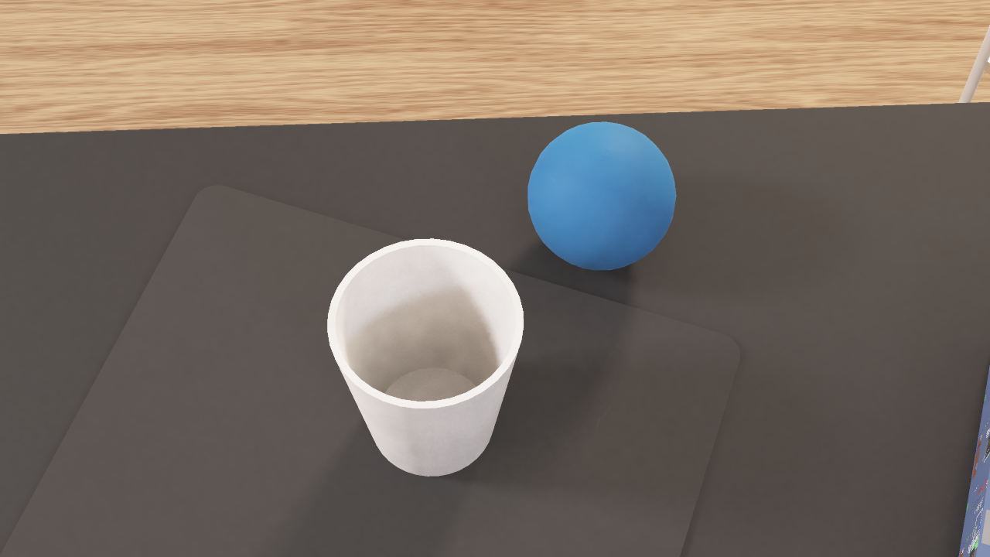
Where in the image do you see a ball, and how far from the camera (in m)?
(601, 196), 0.680 m

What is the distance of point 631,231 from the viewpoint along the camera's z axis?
686 millimetres

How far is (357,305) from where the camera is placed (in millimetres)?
638

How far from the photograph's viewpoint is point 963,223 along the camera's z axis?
2.446ft

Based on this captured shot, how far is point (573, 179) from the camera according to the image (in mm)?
683

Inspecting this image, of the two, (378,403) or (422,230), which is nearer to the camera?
(378,403)

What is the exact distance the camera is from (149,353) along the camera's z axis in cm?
70.6

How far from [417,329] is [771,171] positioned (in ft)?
0.659

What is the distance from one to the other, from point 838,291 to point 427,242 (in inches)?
8.14

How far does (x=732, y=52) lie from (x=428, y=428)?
1322mm

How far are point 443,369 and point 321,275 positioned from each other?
7.7 cm

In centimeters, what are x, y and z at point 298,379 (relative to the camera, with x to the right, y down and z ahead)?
(-8.7, 4.5, 69.9)

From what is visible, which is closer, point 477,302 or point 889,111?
point 477,302

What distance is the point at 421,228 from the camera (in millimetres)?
744

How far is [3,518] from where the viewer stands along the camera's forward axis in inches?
26.23

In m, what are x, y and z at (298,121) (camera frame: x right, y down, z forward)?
(-0.225, -0.179, 1.807)

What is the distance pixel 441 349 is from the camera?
0.687m
